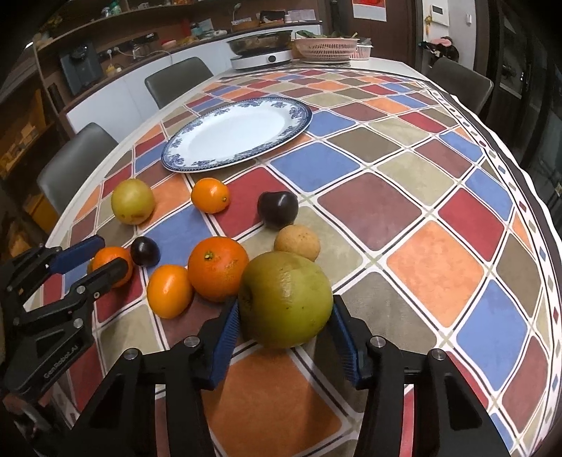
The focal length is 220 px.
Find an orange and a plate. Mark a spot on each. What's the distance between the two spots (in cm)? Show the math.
Orange: at (217, 262), depth ≈ 11.7 cm
Plate: at (233, 134), depth ≈ 26.6 cm
Gap in the image plane ≈ 16.4 cm
Depth gap = 26.6 - 11.7 = 14.9 cm
Straight-line distance = √(gap in the image plane² + depth gap²) = √(16.4² + 14.9²) = 22.2 cm
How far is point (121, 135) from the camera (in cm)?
76.7
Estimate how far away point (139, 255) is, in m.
0.147
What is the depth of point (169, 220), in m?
0.189
